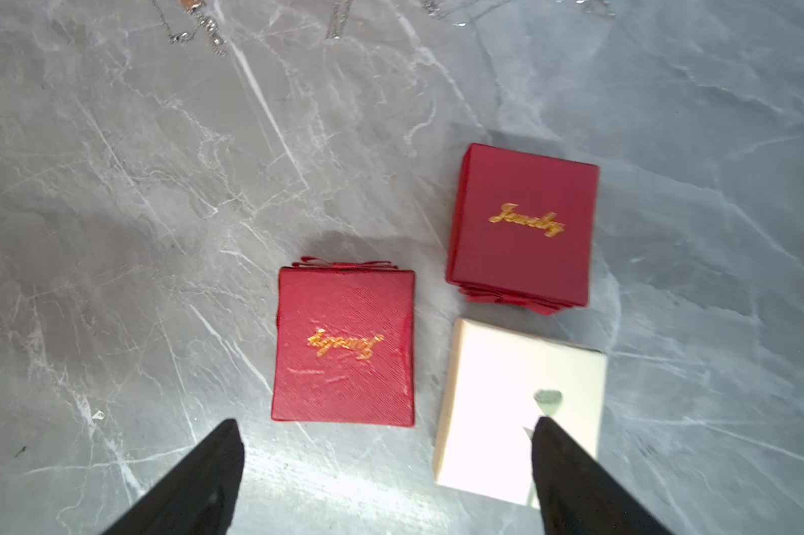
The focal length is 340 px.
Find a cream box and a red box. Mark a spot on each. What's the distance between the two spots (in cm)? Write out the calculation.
Cream box: at (515, 409), depth: about 19.6 cm
Red box: at (344, 346), depth: about 20.4 cm
Offset in the image plane: about 10.5 cm
Depth offset = 20.4 - 19.6 = 0.8 cm
Total distance = sqrt(offset in the image plane^2 + depth offset^2) = sqrt(10.5^2 + 0.8^2) = 10.5 cm
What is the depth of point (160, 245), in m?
0.249
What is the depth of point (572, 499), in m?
0.076
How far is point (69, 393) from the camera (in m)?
0.236
